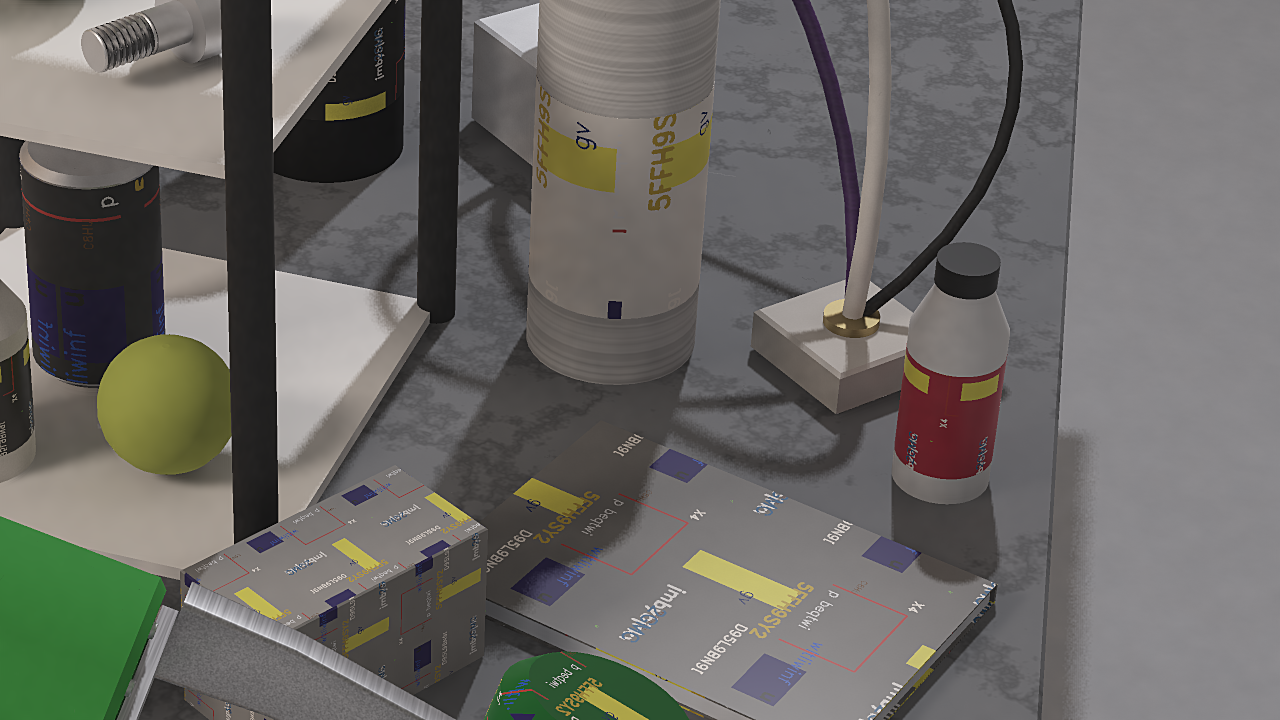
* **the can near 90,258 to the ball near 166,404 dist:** 0.10 meters.
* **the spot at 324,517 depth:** 1.34 meters.
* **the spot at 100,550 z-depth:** 1.42 meters.
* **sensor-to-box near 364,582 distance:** 1.31 meters.
